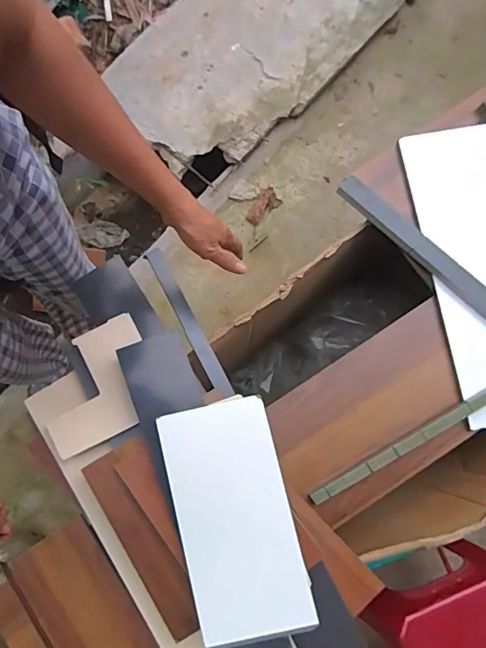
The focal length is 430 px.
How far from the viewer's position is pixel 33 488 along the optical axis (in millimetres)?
1096

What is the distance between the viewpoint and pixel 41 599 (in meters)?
0.58

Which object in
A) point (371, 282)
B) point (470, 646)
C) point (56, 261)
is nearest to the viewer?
point (56, 261)

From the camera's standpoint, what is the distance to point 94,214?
1608mm

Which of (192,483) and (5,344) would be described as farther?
(5,344)

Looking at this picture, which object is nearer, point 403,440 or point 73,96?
point 73,96

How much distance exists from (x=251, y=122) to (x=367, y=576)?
4.351 ft

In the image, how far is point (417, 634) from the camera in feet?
2.48

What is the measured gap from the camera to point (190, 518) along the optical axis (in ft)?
1.79

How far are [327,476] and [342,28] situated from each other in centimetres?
159.7

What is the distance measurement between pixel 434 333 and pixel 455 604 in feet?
1.57

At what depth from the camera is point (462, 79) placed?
5.743 feet

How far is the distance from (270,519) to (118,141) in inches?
18.89

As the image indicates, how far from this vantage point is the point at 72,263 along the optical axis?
70.0 centimetres

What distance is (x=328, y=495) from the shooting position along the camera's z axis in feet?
2.19

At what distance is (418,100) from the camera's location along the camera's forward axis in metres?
1.71

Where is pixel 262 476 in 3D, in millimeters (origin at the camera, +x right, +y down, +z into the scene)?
(21, 207, 563)

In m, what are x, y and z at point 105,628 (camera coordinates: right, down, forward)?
(-0.210, 0.467, 0.581)

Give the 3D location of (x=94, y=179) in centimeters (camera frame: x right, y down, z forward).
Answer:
(-51.5, -47.6, 142.2)

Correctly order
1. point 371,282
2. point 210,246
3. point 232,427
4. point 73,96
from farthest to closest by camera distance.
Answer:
1. point 371,282
2. point 232,427
3. point 210,246
4. point 73,96

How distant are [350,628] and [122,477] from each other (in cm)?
39.0

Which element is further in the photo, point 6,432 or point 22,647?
point 6,432

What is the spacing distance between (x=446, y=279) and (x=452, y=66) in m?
1.34
